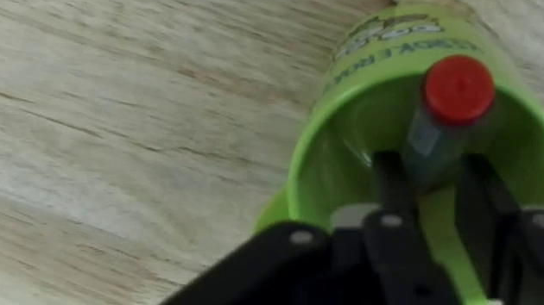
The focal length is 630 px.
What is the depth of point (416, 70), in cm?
17.6
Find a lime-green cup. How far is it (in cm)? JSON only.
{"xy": [414, 34], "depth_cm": 20.7}
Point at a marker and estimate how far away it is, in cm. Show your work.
Location: (456, 90)
Endpoints: (417, 105), (469, 137)
Apparent size = √((469 - 417)² + (137 - 105)²) = 61 px
Real size ≈ 1.5 cm
Distance = focal length × real size / apparent size = 630 × 1.5 / 61 = 15.5 cm
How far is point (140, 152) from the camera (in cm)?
30.2
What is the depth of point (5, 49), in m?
0.29
